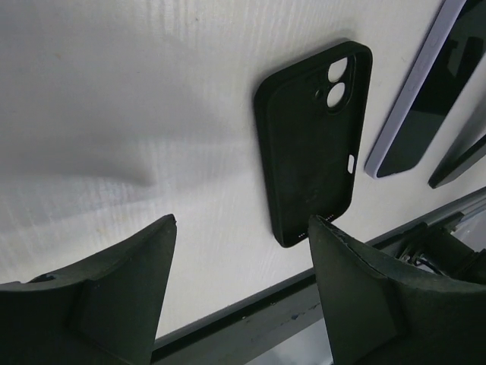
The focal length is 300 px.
forward reach from the jaw tips to the black phone case at pixel <309, 138> = 2.4 in
the black phone case at pixel <309, 138> L-R distance from jaws = 1.6 in to the right
